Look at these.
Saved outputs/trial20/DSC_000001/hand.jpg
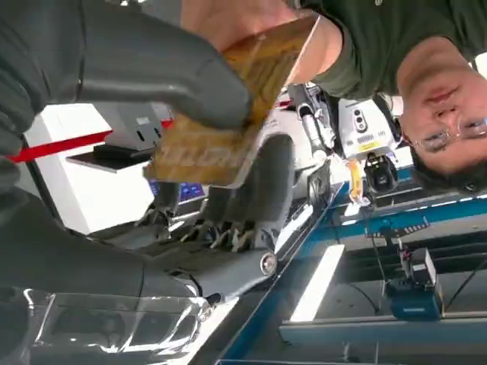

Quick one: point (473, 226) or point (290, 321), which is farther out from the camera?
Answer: Point (473, 226).
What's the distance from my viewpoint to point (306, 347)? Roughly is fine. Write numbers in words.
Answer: Two hundred fifty-three centimetres.
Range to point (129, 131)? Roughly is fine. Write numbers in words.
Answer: One hundred thirty-two centimetres.
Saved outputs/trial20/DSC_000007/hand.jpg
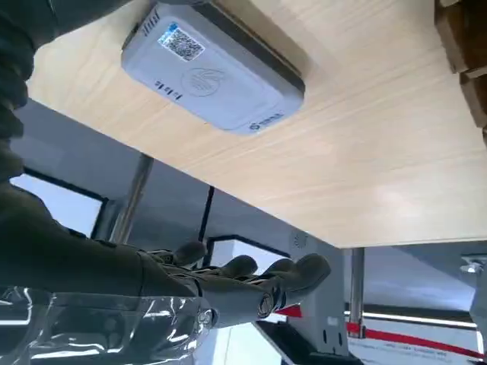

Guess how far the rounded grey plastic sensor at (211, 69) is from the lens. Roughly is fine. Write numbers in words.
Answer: Twenty-two centimetres.
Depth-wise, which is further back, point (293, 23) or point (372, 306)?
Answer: Point (372, 306).
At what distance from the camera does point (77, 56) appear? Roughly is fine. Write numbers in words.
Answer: Twenty-eight centimetres.
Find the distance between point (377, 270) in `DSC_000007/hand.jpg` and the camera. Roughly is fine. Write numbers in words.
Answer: Four hundred twenty-two centimetres.
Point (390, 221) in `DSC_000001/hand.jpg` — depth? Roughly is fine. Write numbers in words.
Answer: Four hundred ten centimetres.
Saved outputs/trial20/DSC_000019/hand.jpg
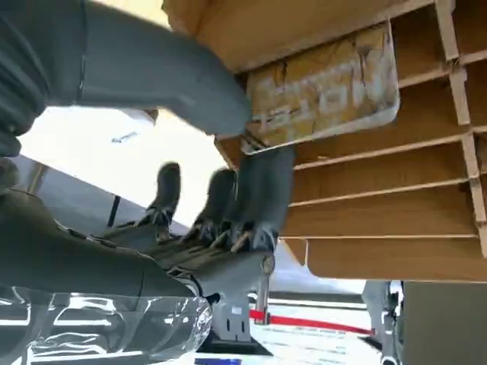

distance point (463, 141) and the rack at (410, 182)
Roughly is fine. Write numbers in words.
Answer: Three centimetres.
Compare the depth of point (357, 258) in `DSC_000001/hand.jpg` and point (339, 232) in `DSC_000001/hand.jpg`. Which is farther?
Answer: Point (339, 232) in `DSC_000001/hand.jpg`.
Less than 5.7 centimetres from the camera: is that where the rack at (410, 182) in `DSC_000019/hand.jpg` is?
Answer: No.
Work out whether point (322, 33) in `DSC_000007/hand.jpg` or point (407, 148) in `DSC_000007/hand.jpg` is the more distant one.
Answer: Point (407, 148) in `DSC_000007/hand.jpg`.
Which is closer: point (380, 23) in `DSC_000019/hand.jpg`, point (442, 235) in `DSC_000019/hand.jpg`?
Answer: Point (380, 23) in `DSC_000019/hand.jpg`.
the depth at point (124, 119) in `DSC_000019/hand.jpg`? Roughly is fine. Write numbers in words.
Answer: Twenty-seven centimetres.
